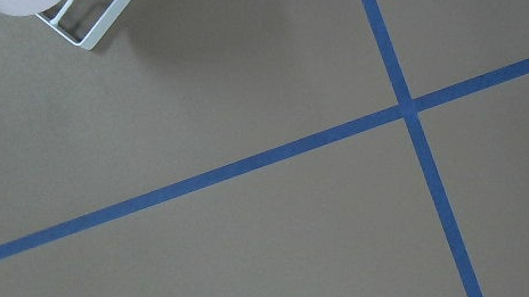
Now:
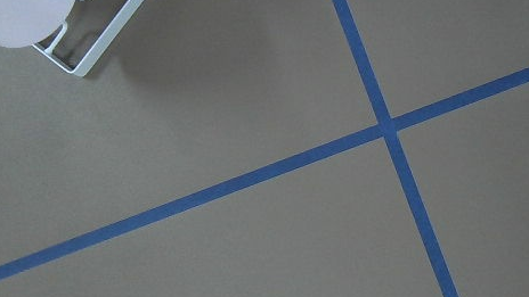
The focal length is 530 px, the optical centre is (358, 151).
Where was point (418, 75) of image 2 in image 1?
[441, 54]
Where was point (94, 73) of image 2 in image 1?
[101, 46]
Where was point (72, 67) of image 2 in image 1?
[78, 40]
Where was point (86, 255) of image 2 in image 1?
[91, 235]
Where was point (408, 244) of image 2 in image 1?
[427, 229]
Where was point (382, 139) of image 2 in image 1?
[402, 120]
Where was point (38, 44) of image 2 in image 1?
[42, 14]
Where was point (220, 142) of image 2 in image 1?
[233, 121]
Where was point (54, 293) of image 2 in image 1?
[58, 274]
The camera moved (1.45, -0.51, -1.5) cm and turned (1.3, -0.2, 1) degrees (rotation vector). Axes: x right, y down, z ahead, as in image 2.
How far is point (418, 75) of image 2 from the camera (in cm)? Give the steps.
In image 1: (441, 54)
Lens distortion: small
Corrected for the turn = (441, 54) rotated by (-1.3, 0.2, -1) degrees = (441, 65)
Disparity in x = 441 - 418 = 23 px
Pixels from centre = 441 - 358 = 83 px
Depth = (focal length · move right - pixels from centre · move ahead) / disparity = (530 · 1.45 - 83 · (-1.5)) / 23 = (768.5 - (-124.5)) / 23 = 893 / 23 = 38.8 cm
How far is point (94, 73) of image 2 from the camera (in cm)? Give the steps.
In image 1: (101, 46)
Lens distortion: small
Corrected for the turn = (101, 46) rotated by (-1.3, 0.2, -1) degrees = (103, 63)
Disparity in y = 63 - 73 = -10 px
Pixels from centre = 63 - 151 = -88 px
Depth = (focal length · move down - pixels from centre · move ahead) / disparity = (530 · (-0.51) - (-88) · (-1.5)) / (-10) = (-270.3 - 132) / (-10) = -402.3 / (-10) = 40.2 cm
